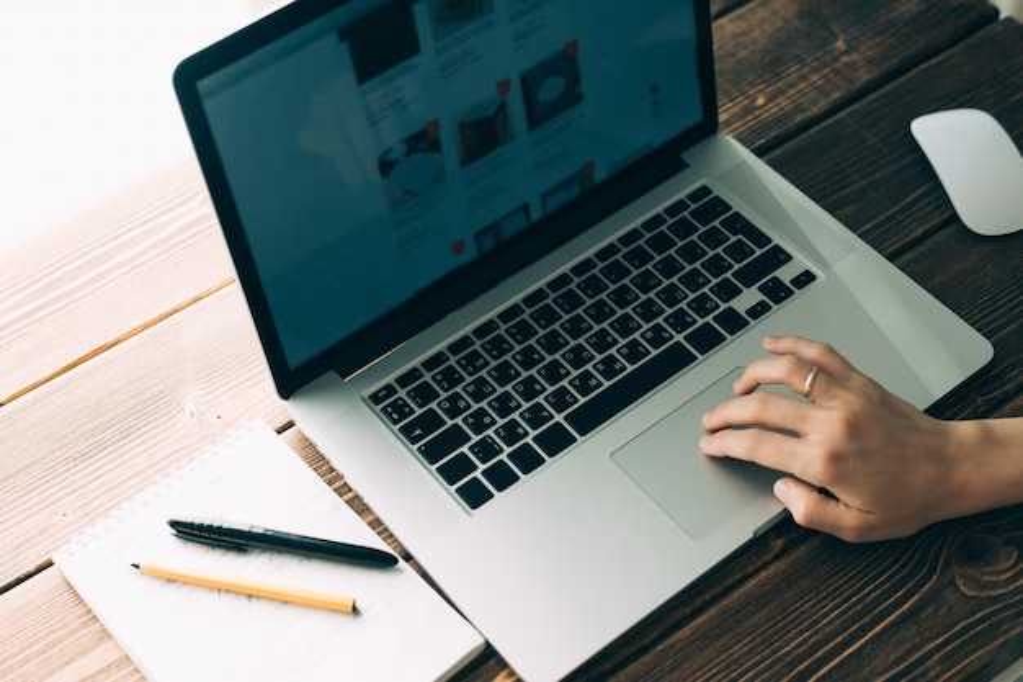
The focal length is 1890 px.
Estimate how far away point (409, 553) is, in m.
1.142
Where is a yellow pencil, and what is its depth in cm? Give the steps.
Location: (254, 587)
Opposite edges: (133, 565), (353, 605)
Apparent size = sqrt((353 - 133)^2 + (605 - 565)^2) = 224 px
Real size ≈ 13.2 cm
Distance = focal length * real size / apparent size = 1890 * 13.2 / 224 = 111.4 cm
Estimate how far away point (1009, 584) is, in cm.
110.7
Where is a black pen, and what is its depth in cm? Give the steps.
Location: (276, 542)
Opposite edges: (167, 524), (396, 560)
Apparent size = sqrt((396 - 167)^2 + (560 - 524)^2) = 232 px
Real size ≈ 13.9 cm
Distance = focal length * real size / apparent size = 1890 * 13.9 / 232 = 113.2 cm
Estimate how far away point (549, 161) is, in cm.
123.2
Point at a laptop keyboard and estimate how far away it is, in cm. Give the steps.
Location: (587, 345)
Opposite edges: (414, 450), (767, 237)
Apparent size = sqrt((767 - 414)^2 + (450 - 237)^2) = 412 px
Real size ≈ 26.2 cm
Distance = focal length * real size / apparent size = 1890 * 26.2 / 412 = 120.2 cm
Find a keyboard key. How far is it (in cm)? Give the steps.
Location: (629, 388)
Opposite edges: (562, 427), (688, 350)
Apparent size = sqrt((688 - 562)^2 + (427 - 350)^2) = 148 px
Real size ≈ 9.2 cm
Distance = focal length * real size / apparent size = 1890 * 9.2 / 148 = 117.5 cm
